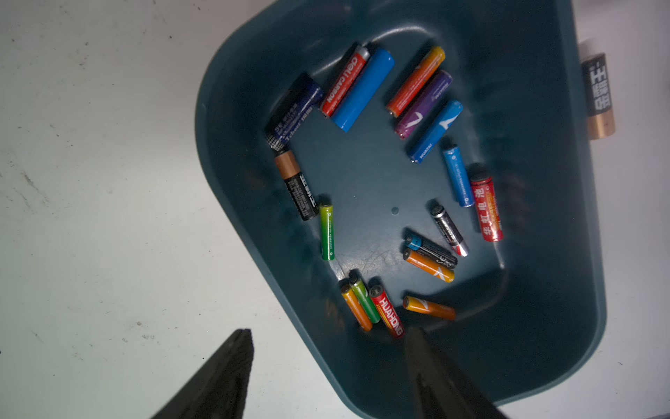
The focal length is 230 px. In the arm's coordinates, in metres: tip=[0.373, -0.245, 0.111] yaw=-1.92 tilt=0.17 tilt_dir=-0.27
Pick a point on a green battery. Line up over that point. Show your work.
Green battery: pixel (324, 208)
Where the gripper would land: (334, 239)
Offset right in the image ≈ -0.007 m
Offset up in the image ≈ 0.024 m
Image right, in the arm's axes = (cos(yaw), sin(yaw)) = (cos(-1.92), sin(-1.92)) = (-0.342, -0.940)
Image up, in the arm's axes = (-sin(yaw), cos(yaw)) = (0.940, -0.342)
Move = offset right × image right + offset up × image up = -0.007 × (-0.342, -0.940) + 0.024 × (0.940, -0.342) = (0.025, -0.002) m
New position = tip + move = (0.373, -0.245) + (0.025, -0.002) = (0.398, -0.247) m
Length of the move = √(0.025² + (-0.002)²) = 0.025 m
Lined up before the move (within 0.02 m)? 0.025 ≥ 0.02, so no
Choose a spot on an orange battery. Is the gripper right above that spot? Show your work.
Orange battery: pixel (433, 58)
Where the gripper would land: (334, 239)
Offset right in the image ≈ 0.061 m
Offset up in the image ≈ 0.114 m
Image right, in the arm's axes = (cos(yaw), sin(yaw)) = (cos(-1.92), sin(-1.92)) = (-0.342, -0.940)
Image up, in the arm's axes = (-sin(yaw), cos(yaw)) = (0.940, -0.342)
Move = offset right × image right + offset up × image up = 0.061 × (-0.342, -0.940) + 0.114 × (0.940, -0.342) = (0.086, -0.096) m
New position = tip + move = (0.373, -0.245) + (0.086, -0.096) = (0.459, -0.341) m
Length of the move = √(0.086² + (-0.096)²) = 0.129 m
Lined up (within 0.02 m)? 0.129 ≥ 0.02, so no
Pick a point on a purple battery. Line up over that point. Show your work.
Purple battery: pixel (429, 98)
Where the gripper would land: (334, 239)
Offset right in the image ≈ 0.061 m
Offset up in the image ≈ 0.093 m
Image right, in the arm's axes = (cos(yaw), sin(yaw)) = (cos(-1.92), sin(-1.92)) = (-0.342, -0.940)
Image up, in the arm's axes = (-sin(yaw), cos(yaw)) = (0.940, -0.342)
Move = offset right × image right + offset up × image up = 0.061 × (-0.342, -0.940) + 0.093 × (0.940, -0.342) = (0.067, -0.089) m
New position = tip + move = (0.373, -0.245) + (0.067, -0.089) = (0.440, -0.334) m
Length of the move = √(0.067² + (-0.089)²) = 0.111 m
Lined up before the move (within 0.02 m)? 0.111 ≥ 0.02, so no
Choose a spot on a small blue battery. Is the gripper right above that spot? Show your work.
Small blue battery: pixel (380, 64)
Where the gripper would land: (334, 239)
Offset right in the image ≈ 0.029 m
Offset up in the image ≈ 0.111 m
Image right, in the arm's axes = (cos(yaw), sin(yaw)) = (cos(-1.92), sin(-1.92)) = (-0.342, -0.940)
Image up, in the arm's axes = (-sin(yaw), cos(yaw)) = (0.940, -0.342)
Move = offset right × image right + offset up × image up = 0.029 × (-0.342, -0.940) + 0.111 × (0.940, -0.342) = (0.094, -0.065) m
New position = tip + move = (0.373, -0.245) + (0.094, -0.065) = (0.467, -0.310) m
Length of the move = √(0.094² + (-0.065)²) = 0.114 m
Lined up (within 0.02 m)? 0.114 ≥ 0.02, so no
